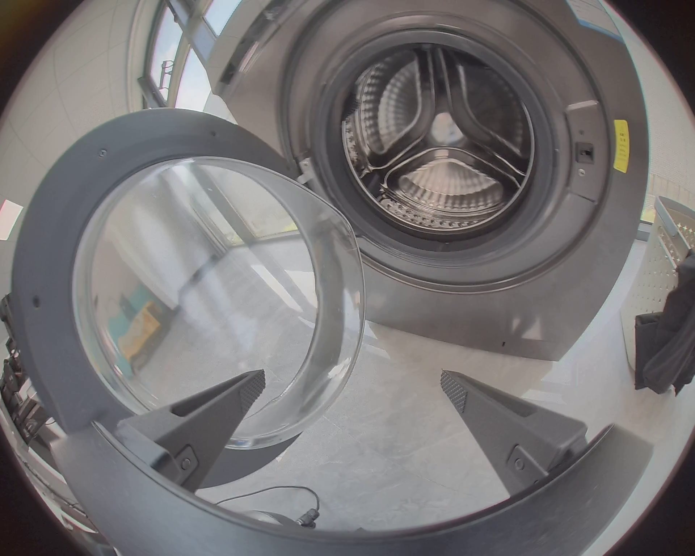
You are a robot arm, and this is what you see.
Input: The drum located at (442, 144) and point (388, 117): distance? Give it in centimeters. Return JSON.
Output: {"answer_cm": 15.9}
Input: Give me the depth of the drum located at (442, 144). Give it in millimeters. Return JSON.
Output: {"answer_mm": 372}
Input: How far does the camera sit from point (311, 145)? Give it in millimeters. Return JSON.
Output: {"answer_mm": 259}
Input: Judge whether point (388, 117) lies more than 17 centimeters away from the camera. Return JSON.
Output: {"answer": true}
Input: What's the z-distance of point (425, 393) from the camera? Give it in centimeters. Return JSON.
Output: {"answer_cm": 41.5}
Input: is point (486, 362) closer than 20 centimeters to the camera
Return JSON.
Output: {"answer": false}
